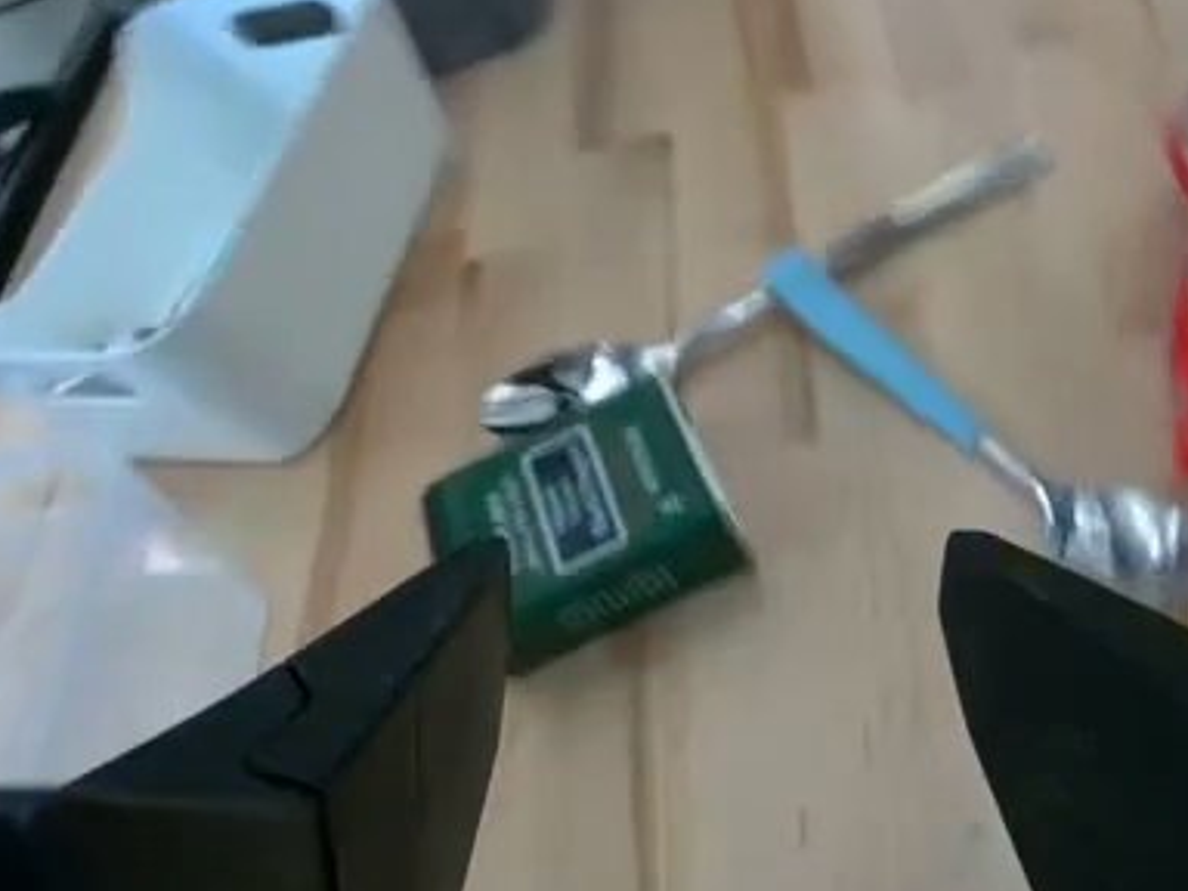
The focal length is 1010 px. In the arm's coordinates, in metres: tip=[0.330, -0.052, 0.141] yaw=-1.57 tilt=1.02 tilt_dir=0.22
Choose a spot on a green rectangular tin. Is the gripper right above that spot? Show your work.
Green rectangular tin: at (586, 530)
Going straight down, the gripper lands at: (908, 860)
Offset right in the image ~ -0.069 m
Offset up in the image ~ 0.082 m
Image right, in the arm's axes = (cos(yaw), sin(yaw)) = (cos(-1.57), sin(-1.57)) = (0.001, -1.000)
Image up, in the arm's axes = (-sin(yaw), cos(yaw)) = (1.000, 0.001)
Move = offset right * image right + offset up * image up = -0.069 * (0.001, -1.000) + 0.082 * (1.000, 0.001) = (0.082, 0.069) m
Goal = tip + move = (0.330, -0.052) + (0.082, 0.069) = (0.412, 0.017) m
Length of the move = sqrt(0.082**2 + 0.069**2) = 0.107 m
Lined up (within 0.02 m)? 0.107 >= 0.02, so no
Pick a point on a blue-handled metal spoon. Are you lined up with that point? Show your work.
Blue-handled metal spoon: at (954, 431)
Going straight down, the gripper lands at: (908, 860)
Offset right in the image ~ 0.030 m
Offset up in the image ~ 0.108 m
Image right, in the arm's axes = (cos(yaw), sin(yaw)) = (cos(-1.57), sin(-1.57)) = (0.001, -1.000)
Image up, in the arm's axes = (-sin(yaw), cos(yaw)) = (1.000, 0.001)
Move = offset right * image right + offset up * image up = 0.030 * (0.001, -1.000) + 0.108 * (1.000, 0.001) = (0.108, -0.030) m
Goal = tip + move = (0.330, -0.052) + (0.108, -0.030) = (0.438, -0.082) m
Length of the move = sqrt(0.108**2 + (-0.030)**2) = 0.112 m
Lined up (within 0.02 m)? 0.112 >= 0.02, so no
